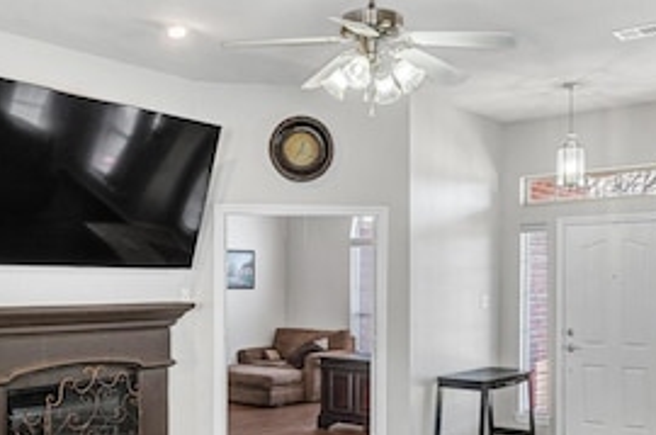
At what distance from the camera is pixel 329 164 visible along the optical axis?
6040 millimetres

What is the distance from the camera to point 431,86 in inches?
241

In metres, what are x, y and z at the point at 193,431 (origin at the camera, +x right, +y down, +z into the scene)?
(-0.95, 1.51, 5.65)

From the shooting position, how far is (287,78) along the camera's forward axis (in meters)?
5.79

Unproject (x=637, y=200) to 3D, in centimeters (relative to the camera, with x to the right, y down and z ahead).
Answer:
(250, -13, 659)

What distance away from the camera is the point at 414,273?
605 cm

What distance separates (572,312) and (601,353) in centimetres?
42

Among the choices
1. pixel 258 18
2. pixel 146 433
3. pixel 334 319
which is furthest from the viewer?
pixel 334 319

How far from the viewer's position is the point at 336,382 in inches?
305

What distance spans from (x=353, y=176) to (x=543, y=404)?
271 centimetres

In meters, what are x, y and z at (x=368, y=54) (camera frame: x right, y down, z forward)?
(0.15, -0.60, 3.13)

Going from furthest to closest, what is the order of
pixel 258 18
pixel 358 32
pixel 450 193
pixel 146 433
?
pixel 450 193, pixel 146 433, pixel 258 18, pixel 358 32

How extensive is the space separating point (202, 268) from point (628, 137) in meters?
3.57

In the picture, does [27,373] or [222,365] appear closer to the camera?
[27,373]

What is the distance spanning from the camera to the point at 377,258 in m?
6.05

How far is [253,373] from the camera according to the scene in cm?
923

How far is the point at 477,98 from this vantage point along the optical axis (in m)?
6.41

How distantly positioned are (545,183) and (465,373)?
1.86 metres

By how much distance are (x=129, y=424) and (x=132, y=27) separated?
7.91 ft

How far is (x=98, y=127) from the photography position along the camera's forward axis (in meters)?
4.93

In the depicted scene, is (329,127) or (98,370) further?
(329,127)

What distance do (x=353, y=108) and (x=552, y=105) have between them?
1.72 m

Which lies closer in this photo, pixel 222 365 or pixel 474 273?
pixel 222 365
